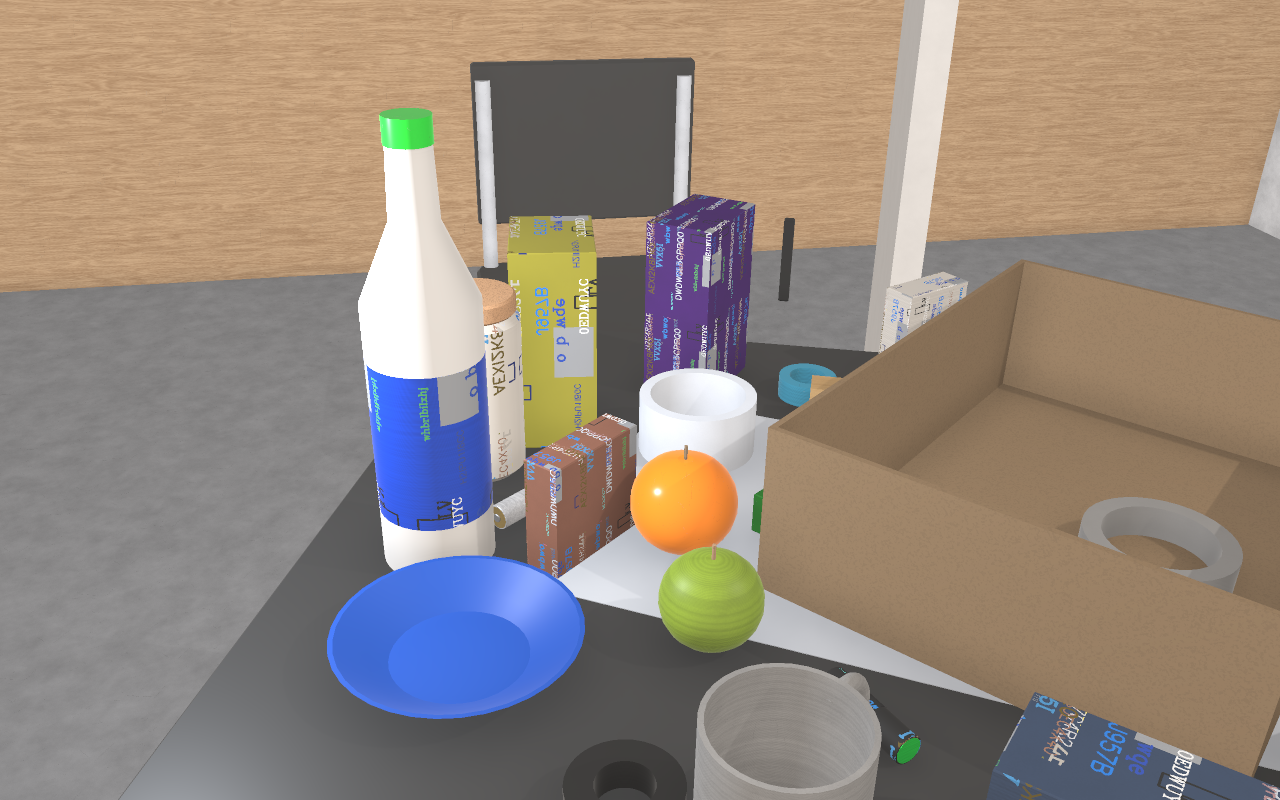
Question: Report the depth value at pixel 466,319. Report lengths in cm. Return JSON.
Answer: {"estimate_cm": 68.1}

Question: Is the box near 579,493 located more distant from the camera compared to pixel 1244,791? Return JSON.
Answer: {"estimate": true}

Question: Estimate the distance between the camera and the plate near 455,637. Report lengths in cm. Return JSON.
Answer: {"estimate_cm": 69.3}

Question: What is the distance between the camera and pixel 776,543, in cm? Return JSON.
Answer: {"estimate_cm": 72.5}

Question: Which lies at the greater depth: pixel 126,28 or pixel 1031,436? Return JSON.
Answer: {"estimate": "pixel 126,28"}

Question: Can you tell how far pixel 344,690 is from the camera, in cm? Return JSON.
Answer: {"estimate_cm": 65.5}

